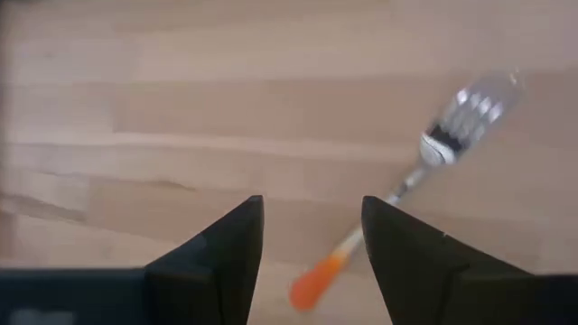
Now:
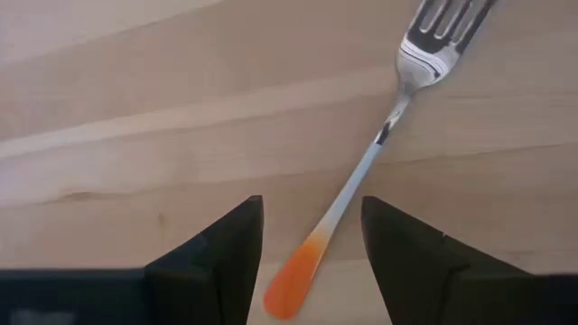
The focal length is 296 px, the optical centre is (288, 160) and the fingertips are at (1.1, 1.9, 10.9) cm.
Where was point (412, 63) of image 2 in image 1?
[427, 149]
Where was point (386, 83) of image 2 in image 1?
[408, 157]
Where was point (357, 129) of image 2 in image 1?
[383, 182]
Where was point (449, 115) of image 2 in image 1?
[450, 188]
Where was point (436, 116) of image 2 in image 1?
[441, 187]
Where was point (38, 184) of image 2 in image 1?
[139, 169]
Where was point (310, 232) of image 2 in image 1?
[334, 249]
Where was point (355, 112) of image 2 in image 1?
[384, 170]
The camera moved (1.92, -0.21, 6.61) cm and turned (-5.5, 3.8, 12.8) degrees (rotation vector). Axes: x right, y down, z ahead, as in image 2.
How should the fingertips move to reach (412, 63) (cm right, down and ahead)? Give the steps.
In image 1: (427, 149)
Lens distortion: small
With the camera's turn undone = (427, 149) rotated by (5.5, -3.8, -12.8) degrees = (397, 93)
Disparity in y = 93 - 63 = 30 px
Pixels from centre = 93 - 160 = -67 px
Depth = (focal length * move down - pixels from centre * move ahead) / disparity = (296 * (-0.21) - (-67) * 6.61) / 30 = (-62.16 - (-442.87)) / 30 = 380.71 / 30 = 12.7 cm
Right of the camera = (x - centre x) * depth / focal length = (412 - 288) * 12.7 / 296 = 5.3 cm
Down from the camera = (y - centre y) * depth / focal length = (63 - 160) * 12.7 / 296 = -4.2 cm
From the fingertips = (right, down, depth) - fingertips = (5.3, -4.2, 12.7) - (1.1, 1.9, 10.9) = (4.2, -6.1, 1.8) cm
Between the fingers? no
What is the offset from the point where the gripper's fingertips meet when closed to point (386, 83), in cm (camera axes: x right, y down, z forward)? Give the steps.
In image 1: (408, 157)
Lens distortion: small
With the camera's turn undone = (408, 157) rotated by (5.5, -3.8, -12.8) degrees = (380, 105)
Disparity in y = 105 - 83 = 22 px
Pixels from centre = 105 - 160 = -55 px
Depth = (focal length * move down - pixels from centre * move ahead) / disparity = (296 * (-0.21) - (-55) * 6.61) / 22 = (-62.16 - (-363.55)) / 22 = 301.39 / 22 = 13.7 cm
Right of the camera = (x - centre x) * depth / focal length = (386 - 288) * 13.7 / 296 = 4.5 cm
Down from the camera = (y - centre y) * depth / focal length = (83 - 160) * 13.7 / 296 = -3.6 cm
From the fingertips = (right, down, depth) - fingertips = (4.5, -3.6, 13.7) - (1.1, 1.9, 10.9) = (3.4, -5.5, 2.8) cm
Between the fingers? no
